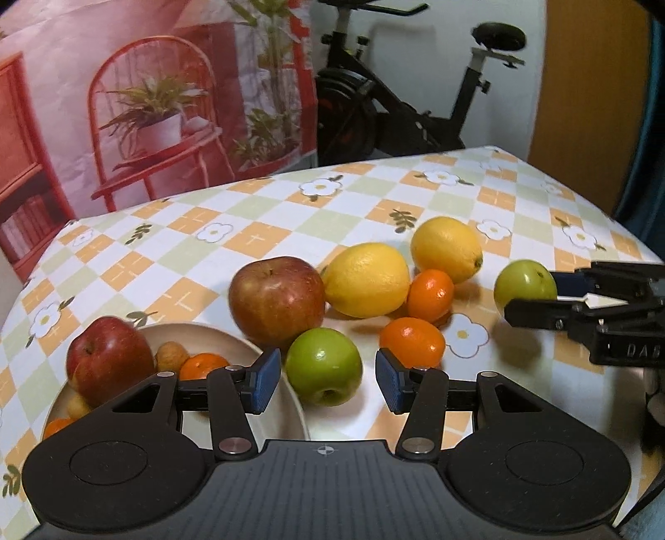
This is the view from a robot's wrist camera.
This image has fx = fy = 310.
Question: quick check: the exercise bike or the small yellow fruit near 444,244 closer to cam?
Options: the small yellow fruit | the exercise bike
Answer: the small yellow fruit

Question: how wide the big red apple near 275,297 is?
Options: 6 centimetres | 3 centimetres
Answer: 6 centimetres

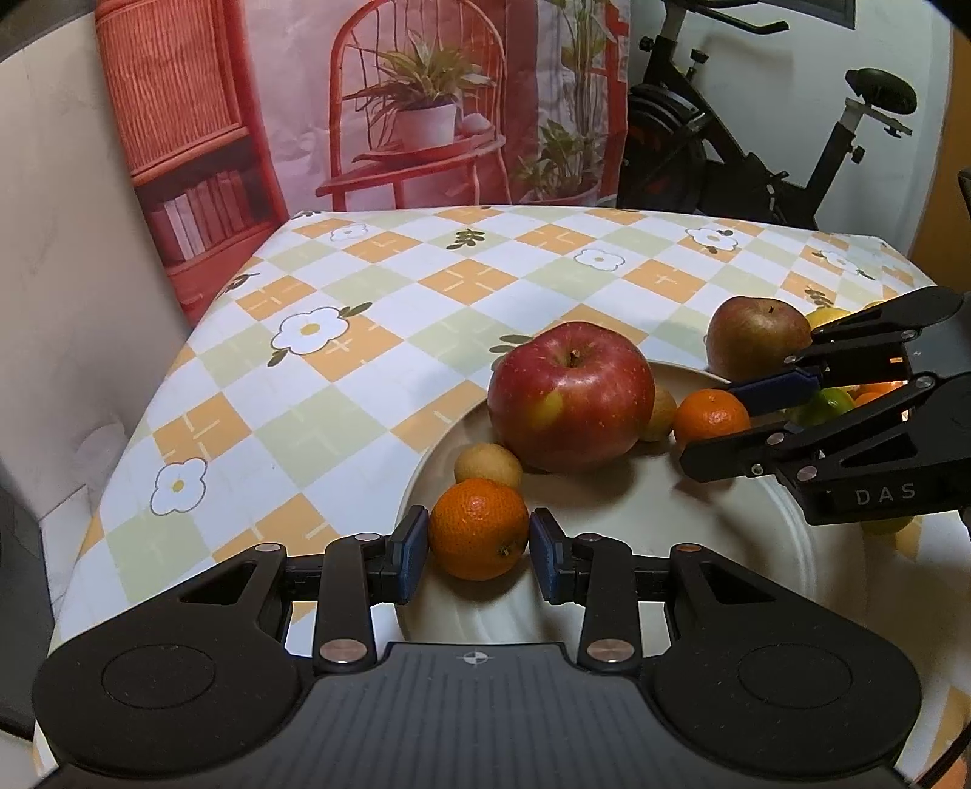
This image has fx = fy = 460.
Question: quick check: the exercise bike near 669,171 or the small yellow fruit near 480,461 closer to cam?
Options: the exercise bike | the small yellow fruit
Answer: the small yellow fruit

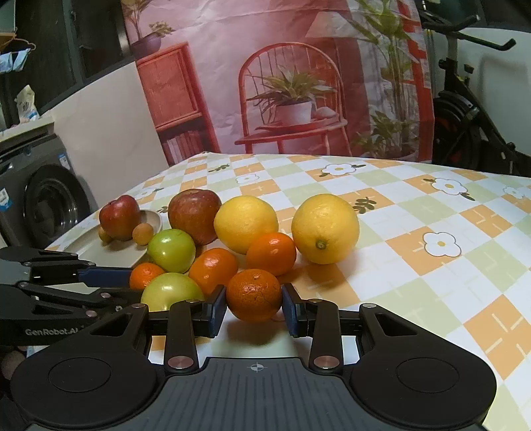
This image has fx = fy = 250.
Question: quick check: the dark red apple near 192,210 or the small orange near 273,252 closer to cam?
Options: the dark red apple | the small orange
Answer: the small orange

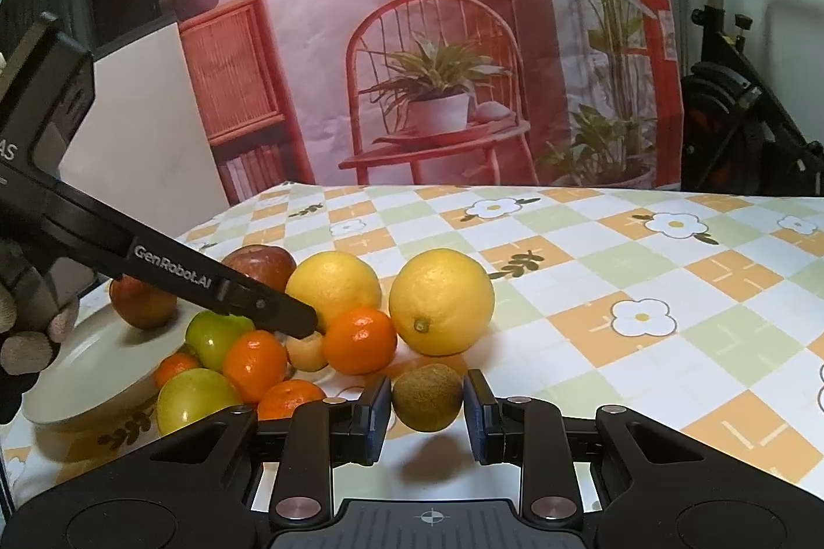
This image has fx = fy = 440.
Question: quick check: the yellow-green fruit near 441,299 or the cream plate closer to cam?
Options: the cream plate | the yellow-green fruit
Answer: the yellow-green fruit

